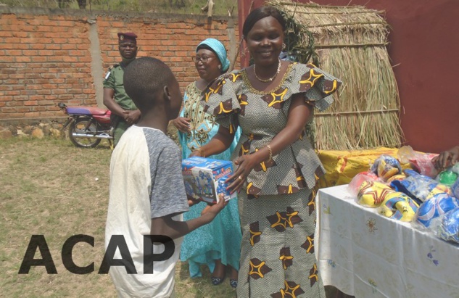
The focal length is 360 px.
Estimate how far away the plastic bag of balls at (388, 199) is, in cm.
192.6
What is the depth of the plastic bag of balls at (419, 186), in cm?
193.8
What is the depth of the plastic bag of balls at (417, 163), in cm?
229.5
